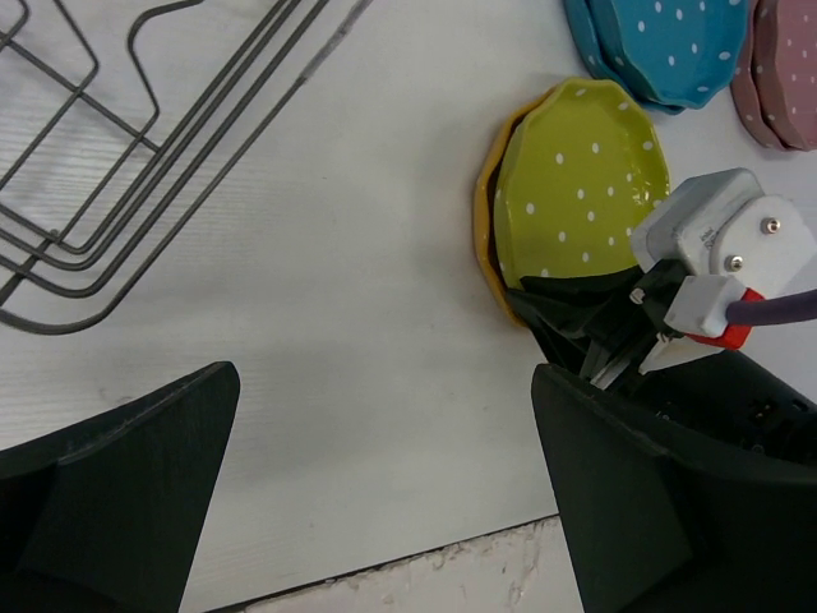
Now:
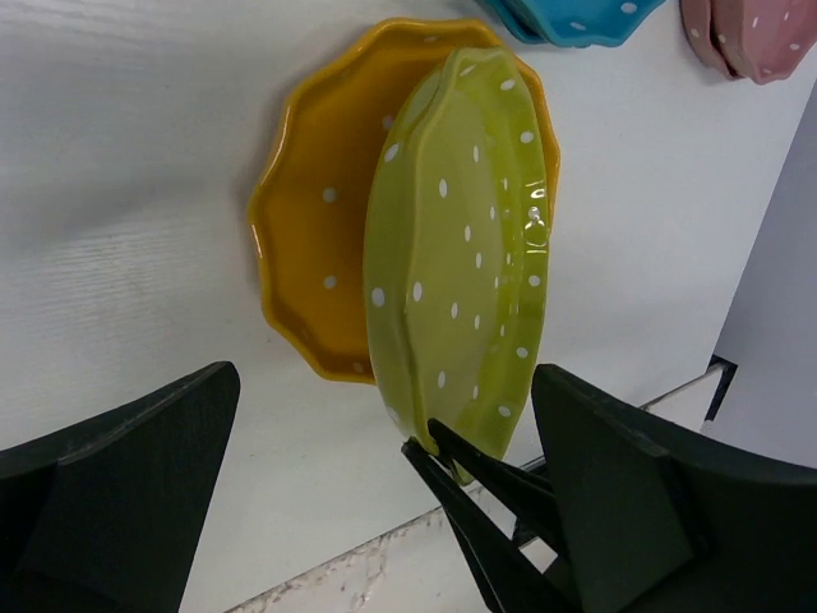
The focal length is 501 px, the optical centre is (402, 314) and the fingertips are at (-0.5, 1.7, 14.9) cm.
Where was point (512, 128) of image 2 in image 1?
[632, 137]
